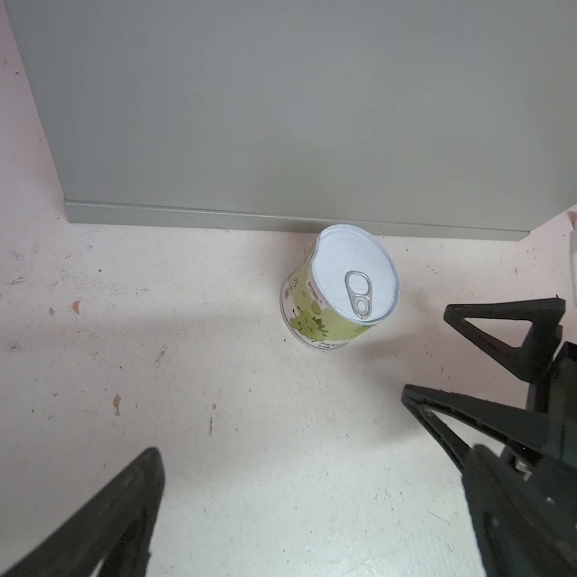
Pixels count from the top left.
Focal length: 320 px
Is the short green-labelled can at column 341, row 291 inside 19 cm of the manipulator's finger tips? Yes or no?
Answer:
yes
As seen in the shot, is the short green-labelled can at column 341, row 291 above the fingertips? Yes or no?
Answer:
yes
